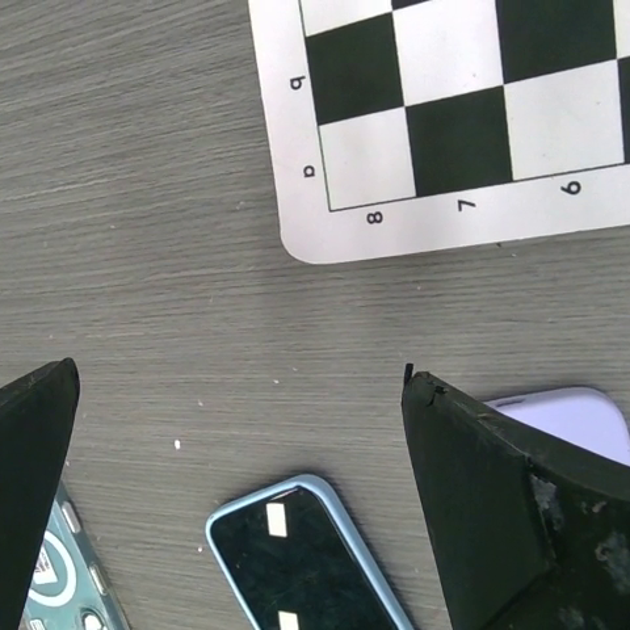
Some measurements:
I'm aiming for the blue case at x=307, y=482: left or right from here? It's right for the blue case at x=307, y=482.
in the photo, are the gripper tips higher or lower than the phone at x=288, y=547 In the photo, the gripper tips appear higher than the phone at x=288, y=547.
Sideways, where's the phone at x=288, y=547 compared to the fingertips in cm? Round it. Roughly 2 centimeters to the right for the phone at x=288, y=547.
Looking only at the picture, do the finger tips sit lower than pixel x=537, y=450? No.
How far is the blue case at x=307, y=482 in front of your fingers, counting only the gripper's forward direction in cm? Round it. 3 centimeters along the approach axis.
